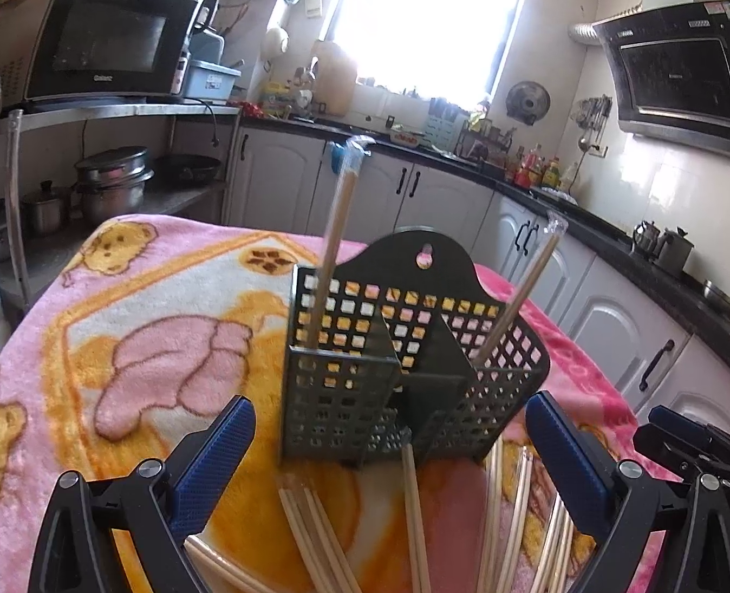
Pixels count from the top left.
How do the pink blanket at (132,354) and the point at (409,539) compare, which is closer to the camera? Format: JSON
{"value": "point at (409,539)"}
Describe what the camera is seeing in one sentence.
A gripper faces a dark perforated plastic holder with chopsticks in and around it, on a pink and yellow cartoon-patterned blanket in a kitchen with white cabinets.
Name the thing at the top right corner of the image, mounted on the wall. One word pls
Hood
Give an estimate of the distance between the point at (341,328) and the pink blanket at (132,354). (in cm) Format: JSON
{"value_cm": 20.3}
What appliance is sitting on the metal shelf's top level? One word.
Microwave
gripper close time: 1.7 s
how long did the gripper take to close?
1.7 s
